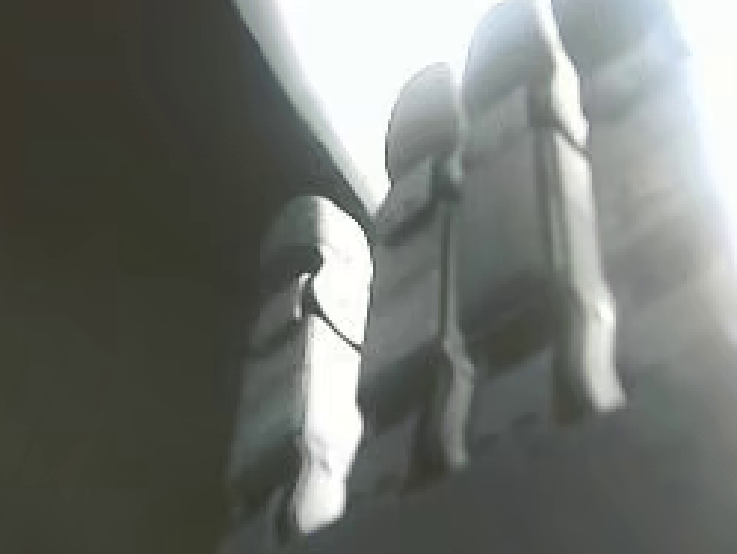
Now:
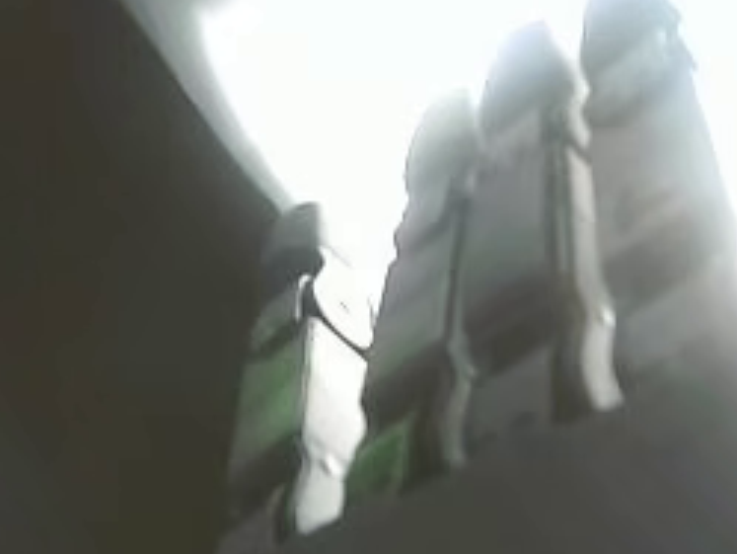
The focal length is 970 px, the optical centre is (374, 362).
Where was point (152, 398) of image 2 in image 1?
[184, 337]
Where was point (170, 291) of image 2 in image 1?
[210, 229]
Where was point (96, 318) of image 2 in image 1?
[133, 250]
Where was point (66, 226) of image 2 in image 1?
[109, 152]
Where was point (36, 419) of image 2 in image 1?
[66, 348]
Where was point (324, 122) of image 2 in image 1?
[390, 70]
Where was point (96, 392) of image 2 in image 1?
[128, 326]
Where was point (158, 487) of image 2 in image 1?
[184, 428]
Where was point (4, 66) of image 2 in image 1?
out of view
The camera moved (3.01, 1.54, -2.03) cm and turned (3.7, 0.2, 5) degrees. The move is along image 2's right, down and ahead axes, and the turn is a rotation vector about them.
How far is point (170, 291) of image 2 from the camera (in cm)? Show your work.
In image 1: (210, 229)
Lens distortion: small
With the camera's turn undone = (210, 229) rotated by (-3.7, -0.2, -5) degrees = (199, 307)
Parallax in x = 199 − 170 = 29 px
Pixels from centre = 199 − 374 = -175 px
Depth = (focal length × move right − pixels from centre × move ahead) ÷ parallax = (970 × 3.01 − (-175) × (-2.03)) ÷ 29 = (2919.7 − 355.25) ÷ 29 = 2564.45 ÷ 29 = 88.4 cm
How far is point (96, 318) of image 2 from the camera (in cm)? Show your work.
In image 1: (133, 250)
Lens distortion: small
With the camera's turn undone = (133, 250) rotated by (-3.7, -0.2, -5) degrees = (124, 334)
Parallax in x = 124 − 96 = 28 px
Pixels from centre = 124 − 374 = -250 px
Depth = (focal length × move right − pixels from centre × move ahead) ÷ parallax = (970 × 3.01 − (-250) × (-2.03)) ÷ 28 = (2919.7 − 507.5) ÷ 28 = 2412.2 ÷ 28 = 86.1 cm
